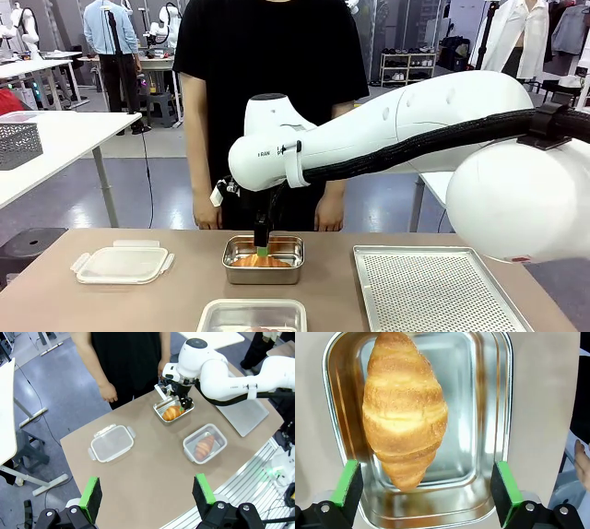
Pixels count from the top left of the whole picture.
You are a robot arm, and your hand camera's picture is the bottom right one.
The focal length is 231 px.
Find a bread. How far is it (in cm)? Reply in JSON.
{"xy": [405, 416], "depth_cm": 16.0}
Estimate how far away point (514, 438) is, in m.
0.23
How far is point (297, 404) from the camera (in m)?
0.20
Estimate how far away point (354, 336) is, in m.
0.15
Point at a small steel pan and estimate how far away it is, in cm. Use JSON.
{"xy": [505, 371], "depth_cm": 15.5}
